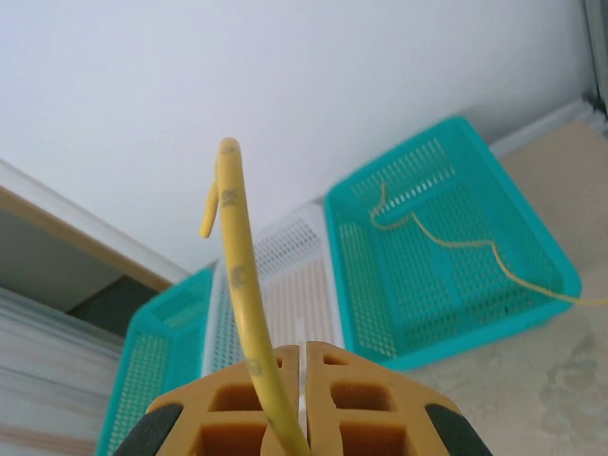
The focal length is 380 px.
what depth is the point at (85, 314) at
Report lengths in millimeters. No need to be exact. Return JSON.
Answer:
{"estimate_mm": 3504}
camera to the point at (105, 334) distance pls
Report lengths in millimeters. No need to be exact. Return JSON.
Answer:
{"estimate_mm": 1009}
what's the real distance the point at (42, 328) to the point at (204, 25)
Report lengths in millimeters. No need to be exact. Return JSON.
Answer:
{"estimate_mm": 820}
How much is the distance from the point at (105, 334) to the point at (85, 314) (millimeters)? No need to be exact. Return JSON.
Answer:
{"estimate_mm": 2964}
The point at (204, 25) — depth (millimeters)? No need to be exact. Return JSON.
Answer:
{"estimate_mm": 527}
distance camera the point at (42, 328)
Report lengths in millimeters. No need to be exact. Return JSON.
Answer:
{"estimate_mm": 904}
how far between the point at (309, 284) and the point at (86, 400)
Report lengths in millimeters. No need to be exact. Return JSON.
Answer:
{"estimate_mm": 663}
